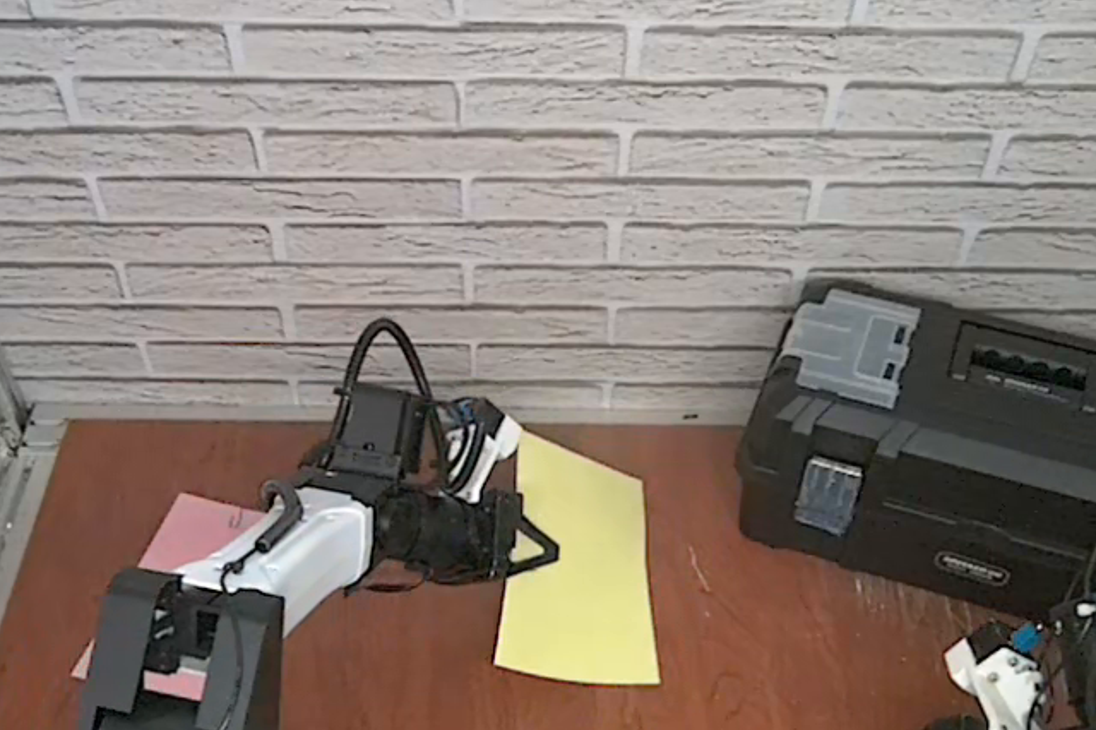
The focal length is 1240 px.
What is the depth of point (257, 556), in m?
0.715
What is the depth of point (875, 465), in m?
0.998
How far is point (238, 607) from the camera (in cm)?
64.3
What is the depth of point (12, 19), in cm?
95.6
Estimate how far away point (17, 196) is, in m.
1.076
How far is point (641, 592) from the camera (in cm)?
109.6
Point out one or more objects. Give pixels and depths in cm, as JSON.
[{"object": "black plastic toolbox", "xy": [850, 370], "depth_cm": 102.5}]
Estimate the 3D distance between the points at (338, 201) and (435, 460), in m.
0.270
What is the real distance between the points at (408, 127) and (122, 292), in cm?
32.7
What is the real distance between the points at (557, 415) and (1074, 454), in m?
0.495
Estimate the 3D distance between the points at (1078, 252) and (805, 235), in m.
0.249
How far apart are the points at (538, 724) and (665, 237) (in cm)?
44.9
